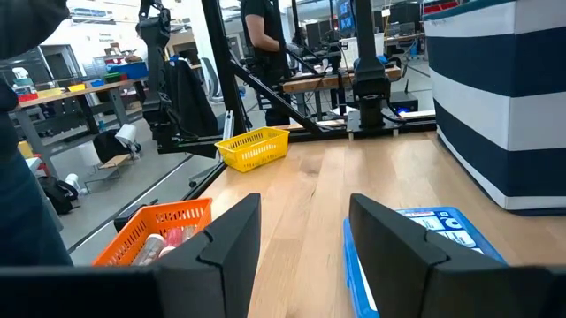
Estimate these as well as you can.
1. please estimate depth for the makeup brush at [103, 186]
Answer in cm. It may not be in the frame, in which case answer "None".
None
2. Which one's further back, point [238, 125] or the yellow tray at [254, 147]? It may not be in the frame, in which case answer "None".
point [238, 125]
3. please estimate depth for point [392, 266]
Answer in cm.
approximately 7.5 centimetres
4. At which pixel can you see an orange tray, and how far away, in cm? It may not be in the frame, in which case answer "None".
[159, 231], 43.1 centimetres
